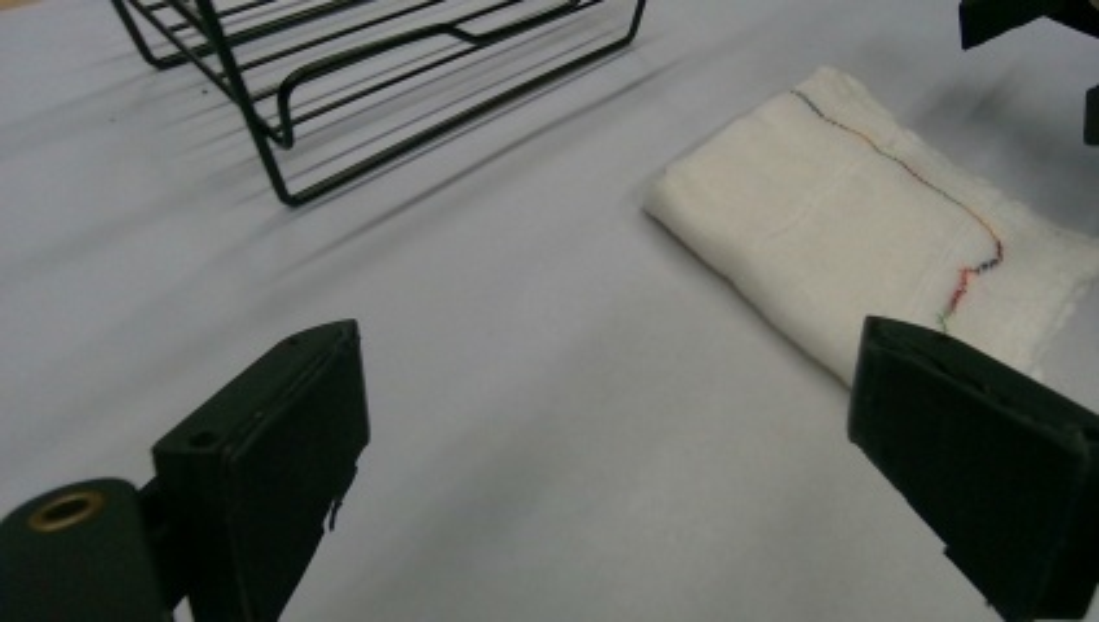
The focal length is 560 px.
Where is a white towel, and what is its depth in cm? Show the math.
Pixel: (822, 208)
Endpoints: (713, 139), (1035, 356)
Size in pixels = sqrt((1035 - 713)**2 + (356 - 139)**2) = 388 px
True size ~ 13.8 cm
Depth = focal length * true size / size in pixels = 560 * 13.8 / 388 = 19.9 cm
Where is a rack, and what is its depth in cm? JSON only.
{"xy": [356, 79], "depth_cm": 24.7}
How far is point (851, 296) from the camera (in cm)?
18.9
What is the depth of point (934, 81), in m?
0.30
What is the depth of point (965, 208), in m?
0.23
